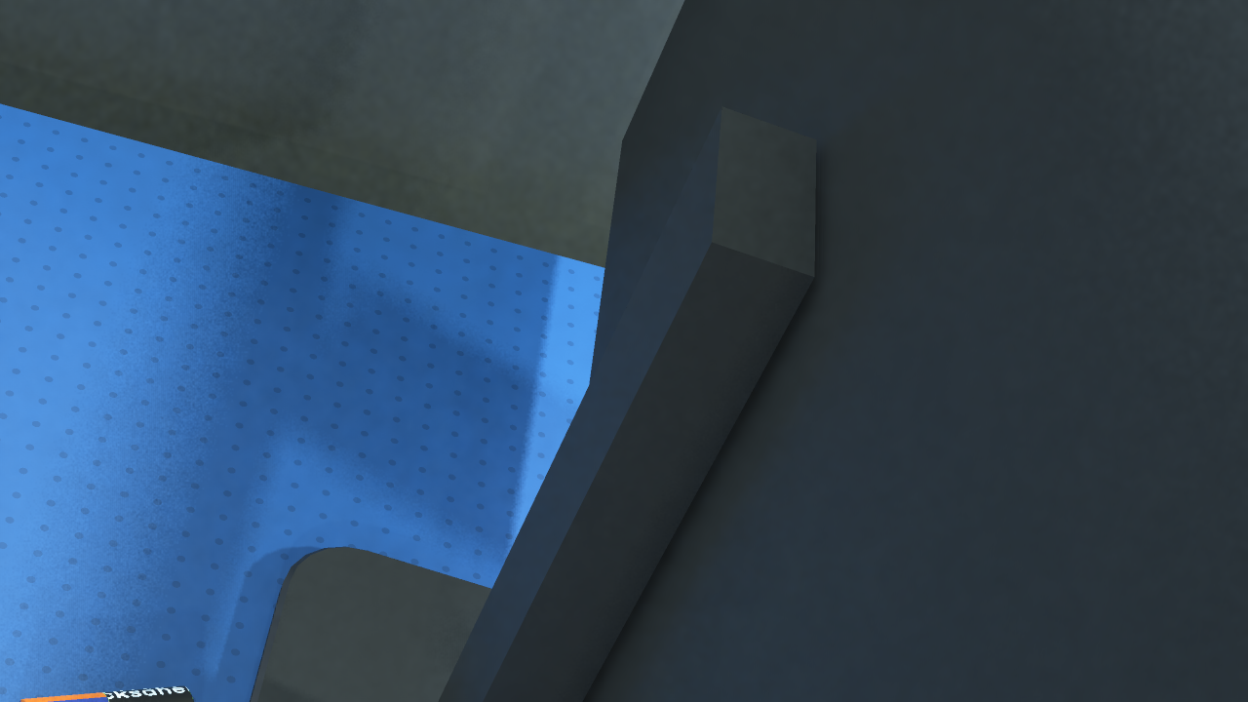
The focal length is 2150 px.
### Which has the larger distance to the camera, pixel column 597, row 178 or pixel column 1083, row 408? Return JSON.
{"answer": "pixel column 597, row 178"}

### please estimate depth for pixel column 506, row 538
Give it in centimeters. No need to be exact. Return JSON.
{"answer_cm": 79}

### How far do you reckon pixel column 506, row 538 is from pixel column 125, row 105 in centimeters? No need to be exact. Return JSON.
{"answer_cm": 29}

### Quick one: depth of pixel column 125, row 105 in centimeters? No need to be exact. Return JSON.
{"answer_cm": 94}

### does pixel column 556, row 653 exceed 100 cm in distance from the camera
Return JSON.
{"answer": false}

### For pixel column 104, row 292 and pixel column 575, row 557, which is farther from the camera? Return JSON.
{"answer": "pixel column 104, row 292"}

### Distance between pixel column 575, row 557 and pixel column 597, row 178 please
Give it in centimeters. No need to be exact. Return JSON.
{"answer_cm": 44}

